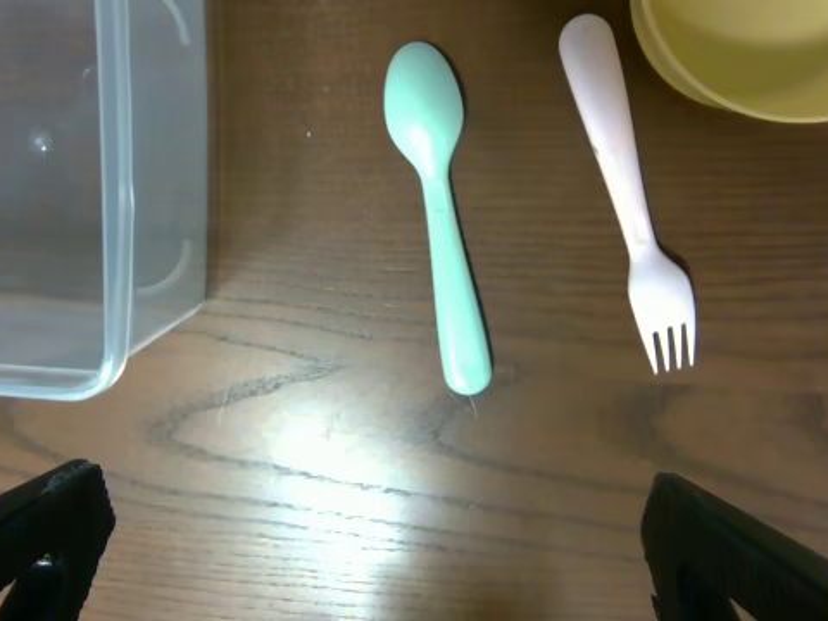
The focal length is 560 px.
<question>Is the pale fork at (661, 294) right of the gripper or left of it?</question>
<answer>right</answer>
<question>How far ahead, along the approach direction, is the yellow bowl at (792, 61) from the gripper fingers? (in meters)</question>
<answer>0.176 m</answer>
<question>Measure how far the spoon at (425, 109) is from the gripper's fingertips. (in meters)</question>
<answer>0.191 m</answer>
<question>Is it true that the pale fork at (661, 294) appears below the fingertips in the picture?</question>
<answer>no</answer>
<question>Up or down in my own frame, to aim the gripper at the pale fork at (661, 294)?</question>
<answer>down</answer>
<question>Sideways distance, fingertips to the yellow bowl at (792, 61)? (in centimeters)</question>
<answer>right: 17.2 cm</answer>
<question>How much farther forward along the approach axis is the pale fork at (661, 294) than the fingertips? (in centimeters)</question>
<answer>15.1 cm</answer>
